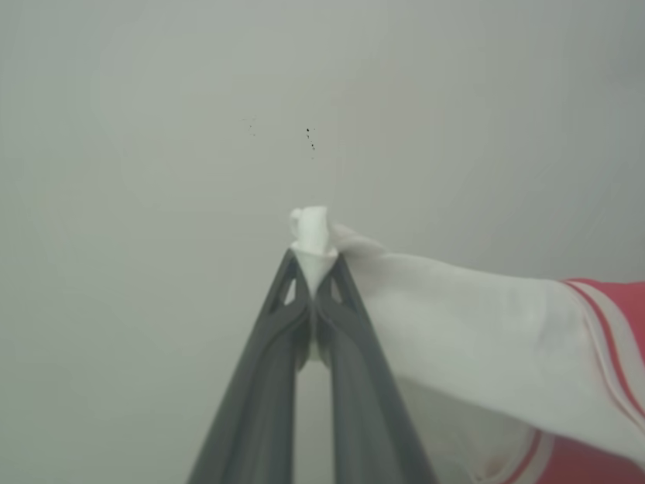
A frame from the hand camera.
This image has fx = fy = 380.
Checking: how far is pixel (486,114) from my camera right now? Answer in mm. Leave out the unit.
644
Between pixel (238,181) and pixel (156,40), which is further from where the shot was taken?
pixel (238,181)
From this vantage point, how far off is pixel (136,134)? Answer in mm. Leave out the unit.
555
